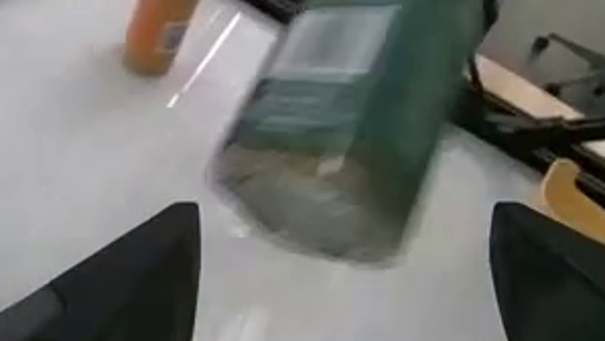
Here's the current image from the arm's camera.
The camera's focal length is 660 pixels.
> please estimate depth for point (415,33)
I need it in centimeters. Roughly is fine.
17
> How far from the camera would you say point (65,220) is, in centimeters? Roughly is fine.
43
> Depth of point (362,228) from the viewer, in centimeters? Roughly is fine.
16
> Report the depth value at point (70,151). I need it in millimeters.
468
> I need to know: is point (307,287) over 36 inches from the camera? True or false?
False
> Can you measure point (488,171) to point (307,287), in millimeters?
283
